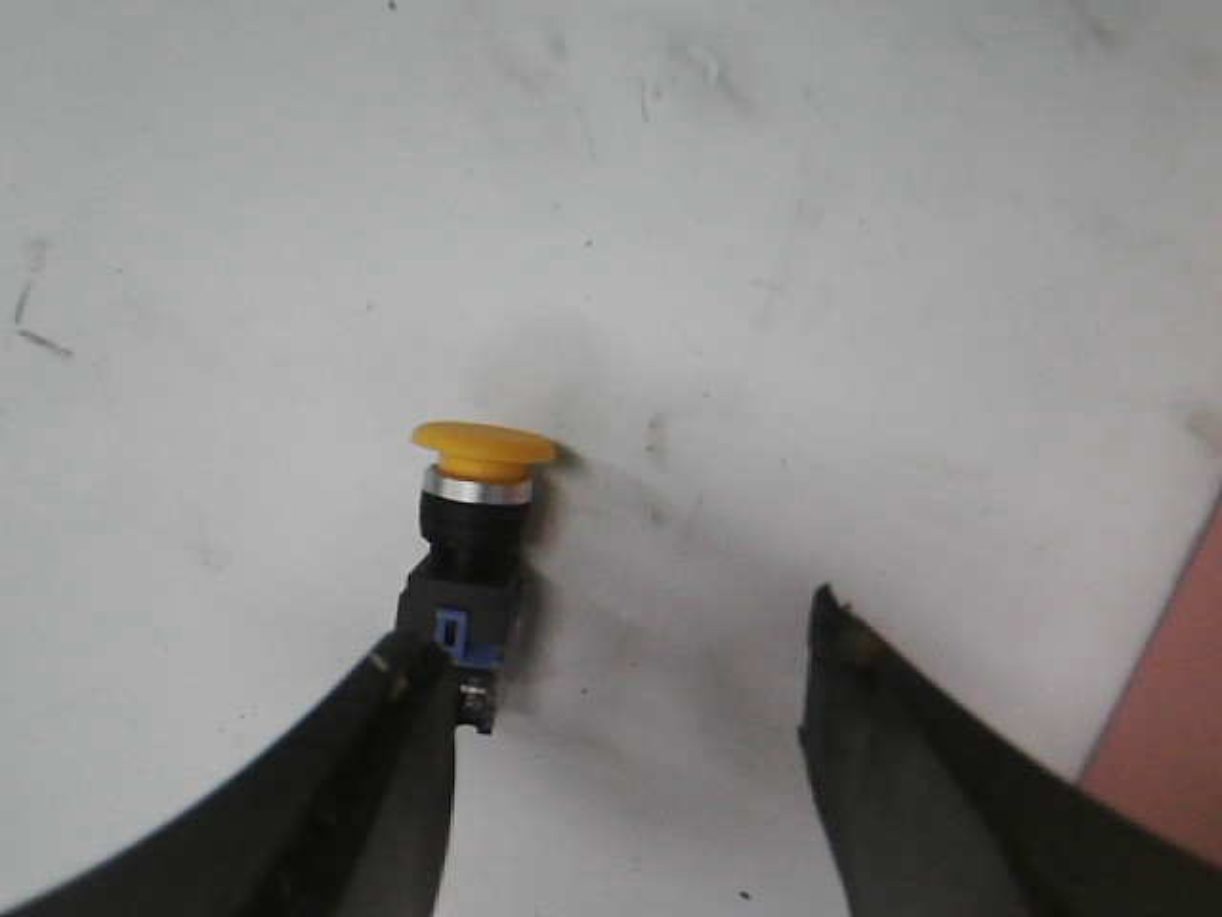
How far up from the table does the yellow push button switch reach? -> 4.1 centimetres
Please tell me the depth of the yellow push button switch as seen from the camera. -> 23.2 centimetres
